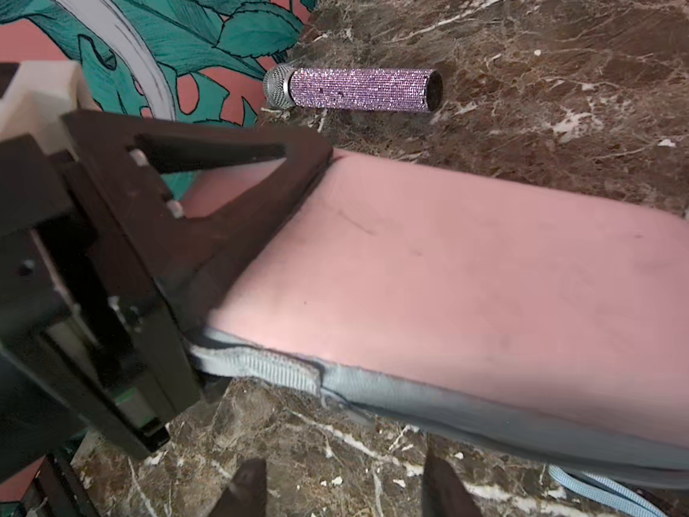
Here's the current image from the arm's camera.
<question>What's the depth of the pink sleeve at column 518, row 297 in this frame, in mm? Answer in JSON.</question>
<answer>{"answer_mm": 112}</answer>
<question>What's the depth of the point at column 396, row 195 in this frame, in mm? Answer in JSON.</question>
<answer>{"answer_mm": 134}</answer>
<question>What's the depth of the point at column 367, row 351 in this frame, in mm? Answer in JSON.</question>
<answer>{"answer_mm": 106}</answer>
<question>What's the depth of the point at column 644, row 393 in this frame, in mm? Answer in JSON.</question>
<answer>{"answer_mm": 100}</answer>
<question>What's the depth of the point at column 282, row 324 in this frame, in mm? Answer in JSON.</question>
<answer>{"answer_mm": 108}</answer>
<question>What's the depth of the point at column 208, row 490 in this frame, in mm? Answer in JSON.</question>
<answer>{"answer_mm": 361}</answer>
